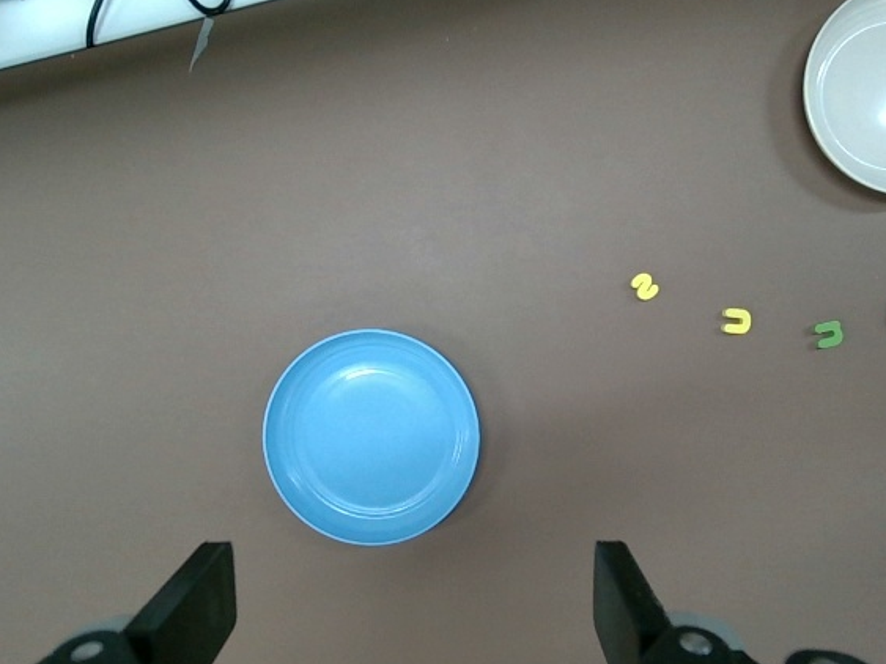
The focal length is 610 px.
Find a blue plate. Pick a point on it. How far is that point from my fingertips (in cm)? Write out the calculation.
Where the fingertips would meet: pixel (416, 553), depth ≈ 16.4 cm
Blue plate: pixel (372, 417), depth ≈ 57.1 cm
Forward = object depth − fingertip depth = 57.1 − 16.4 = 40.7 cm
Right of the fingertips ≈ -6.7 cm
Down from the fingertips ≈ 2.6 cm
Distance = √(forward² + right² + down²) = √(40.7² + (-6.7)² + 2.6²) = 41.3 cm
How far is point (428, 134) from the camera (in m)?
0.578
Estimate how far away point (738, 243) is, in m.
0.571
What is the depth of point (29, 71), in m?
0.587
